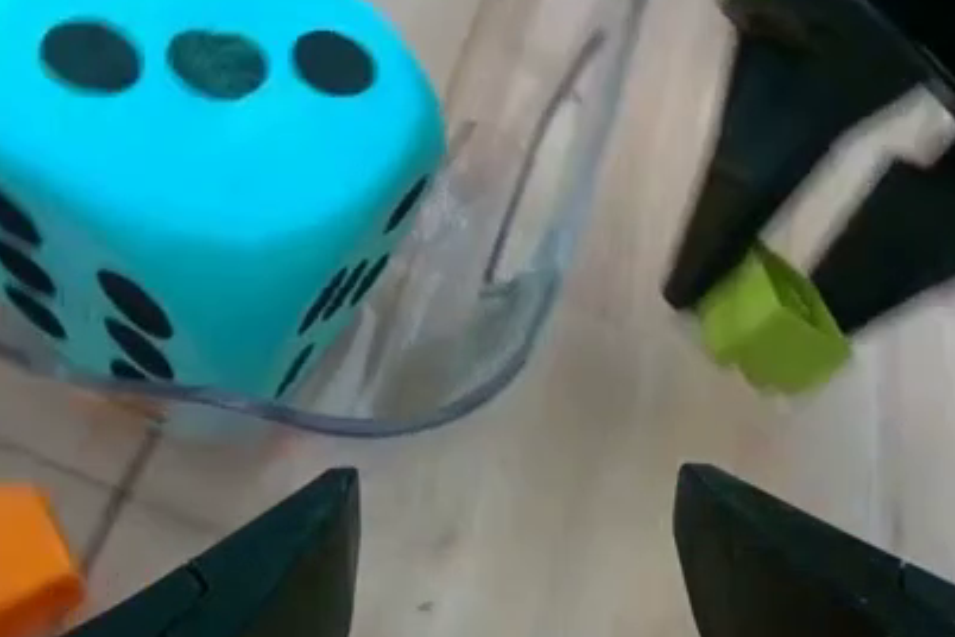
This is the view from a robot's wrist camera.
Could you tell me the width of the lime green brick? 0.03 meters.
Which lies at the greater depth: the teal die @ (181, 124) or the lime green brick? The lime green brick.
